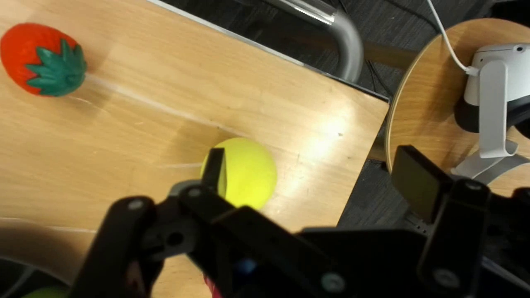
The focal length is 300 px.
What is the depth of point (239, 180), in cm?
21.2
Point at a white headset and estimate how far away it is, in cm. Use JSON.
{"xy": [492, 99], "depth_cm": 38.4}
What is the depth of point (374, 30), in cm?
111.3
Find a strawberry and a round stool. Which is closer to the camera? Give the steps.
Strawberry: pixel (39, 60), depth ~ 17.6 cm
Round stool: pixel (407, 108), depth ~ 40.5 cm
Depths: 17.6 < 40.5
Answer: strawberry
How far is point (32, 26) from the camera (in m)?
0.177
